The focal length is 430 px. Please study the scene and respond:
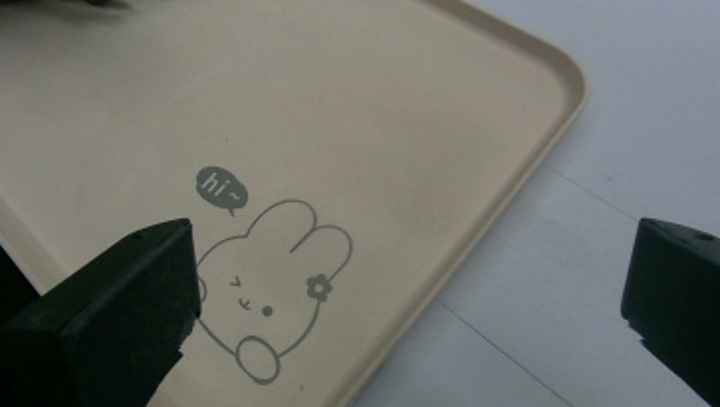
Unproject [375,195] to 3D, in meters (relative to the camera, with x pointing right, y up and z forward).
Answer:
(0.008, 0.004, 0.215)

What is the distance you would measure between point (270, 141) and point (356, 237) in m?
0.073

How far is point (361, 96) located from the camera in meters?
0.247

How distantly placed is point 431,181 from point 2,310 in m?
0.204

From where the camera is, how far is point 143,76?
0.851ft

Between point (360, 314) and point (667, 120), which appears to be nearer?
point (360, 314)

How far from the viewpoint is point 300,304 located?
19.0 centimetres

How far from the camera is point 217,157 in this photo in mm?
229

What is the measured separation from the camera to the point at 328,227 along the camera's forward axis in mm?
207

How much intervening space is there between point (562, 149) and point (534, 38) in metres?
0.074

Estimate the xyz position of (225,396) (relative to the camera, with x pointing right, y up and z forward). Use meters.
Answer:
(-0.054, -0.077, 0.173)

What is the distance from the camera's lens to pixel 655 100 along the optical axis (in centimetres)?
24.3

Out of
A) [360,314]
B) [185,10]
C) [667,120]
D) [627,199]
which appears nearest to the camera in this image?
[360,314]

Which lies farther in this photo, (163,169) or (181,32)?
(181,32)

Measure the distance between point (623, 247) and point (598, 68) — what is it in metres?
0.117

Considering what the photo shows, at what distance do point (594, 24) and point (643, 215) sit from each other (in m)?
0.138

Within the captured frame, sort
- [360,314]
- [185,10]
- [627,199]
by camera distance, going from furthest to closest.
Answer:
[185,10] → [627,199] → [360,314]

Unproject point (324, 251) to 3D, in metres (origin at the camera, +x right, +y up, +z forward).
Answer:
(-0.017, -0.022, 0.202)

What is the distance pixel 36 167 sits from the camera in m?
0.229

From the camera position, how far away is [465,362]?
178mm

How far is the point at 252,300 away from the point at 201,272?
0.028 m

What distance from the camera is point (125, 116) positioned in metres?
0.244
